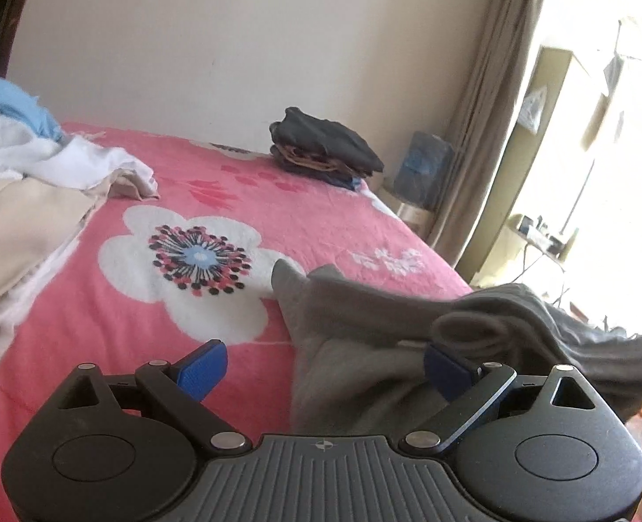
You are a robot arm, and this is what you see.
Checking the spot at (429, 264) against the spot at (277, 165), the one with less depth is the spot at (429, 264).
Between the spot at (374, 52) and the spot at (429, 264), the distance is 4.6 ft.
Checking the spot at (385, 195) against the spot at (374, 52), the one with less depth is the spot at (374, 52).
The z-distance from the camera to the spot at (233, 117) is 4.8 ft.
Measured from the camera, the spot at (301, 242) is 1.6 ft away.
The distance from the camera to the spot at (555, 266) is 4.8 ft.
